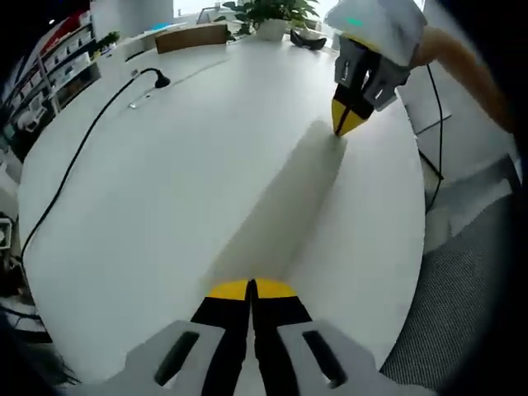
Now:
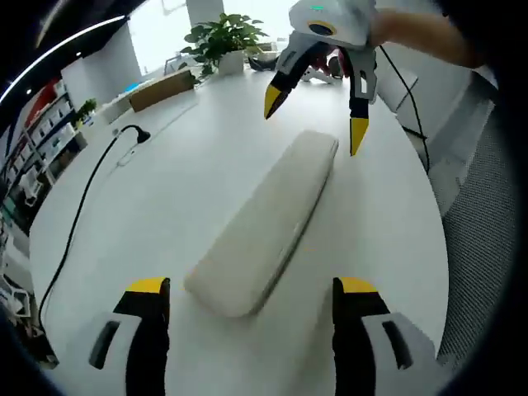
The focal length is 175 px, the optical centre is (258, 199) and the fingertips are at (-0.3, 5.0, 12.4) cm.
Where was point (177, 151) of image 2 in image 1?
[195, 107]
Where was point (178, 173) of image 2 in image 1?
[193, 133]
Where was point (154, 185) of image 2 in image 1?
[165, 139]
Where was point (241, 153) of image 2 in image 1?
[262, 129]
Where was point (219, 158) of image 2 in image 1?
[239, 128]
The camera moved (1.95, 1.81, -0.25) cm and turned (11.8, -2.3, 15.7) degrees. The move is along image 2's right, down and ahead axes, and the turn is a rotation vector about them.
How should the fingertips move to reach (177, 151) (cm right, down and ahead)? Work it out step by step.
Match in image 1: (195, 107)
Lens distortion: too large to triangulate
Depth: about 28.1 cm
Right of the camera: about -14.4 cm
Down from the camera: about -8.7 cm
From the fingertips = (right, down, depth) - fingertips = (-14.4, -8.7, 28.1) - (-0.3, 5.0, 12.4) = (-14.1, -13.7, 15.7) cm
Would closing now pinch that exact spot? no
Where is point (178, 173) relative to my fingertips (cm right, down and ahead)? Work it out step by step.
Match in image 1: (193, 133)
Lens distortion: too large to triangulate
Depth: about 24.1 cm
Right of the camera: about -11.9 cm
Down from the camera: about -3.9 cm
From the fingertips = (right, down, depth) - fingertips = (-11.9, -3.9, 24.1) - (-0.3, 5.0, 12.4) = (-11.6, -8.9, 11.7) cm
Would closing now pinch that exact spot? no
